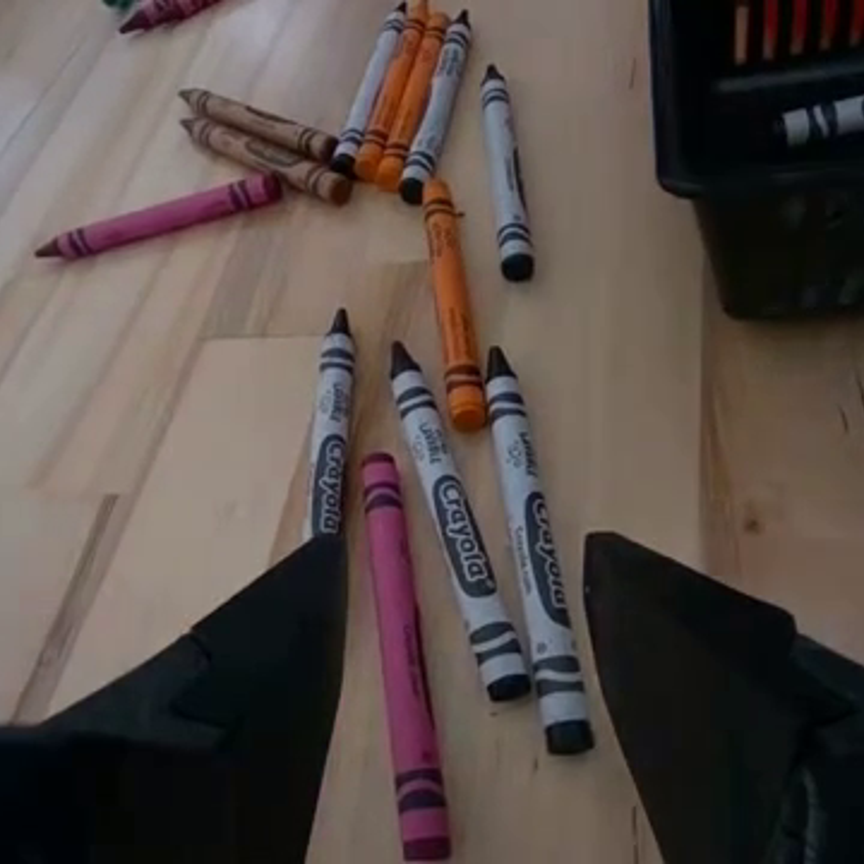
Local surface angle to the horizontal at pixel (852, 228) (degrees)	79
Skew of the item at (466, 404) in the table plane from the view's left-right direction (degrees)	85
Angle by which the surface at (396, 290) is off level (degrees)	0
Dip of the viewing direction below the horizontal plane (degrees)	53
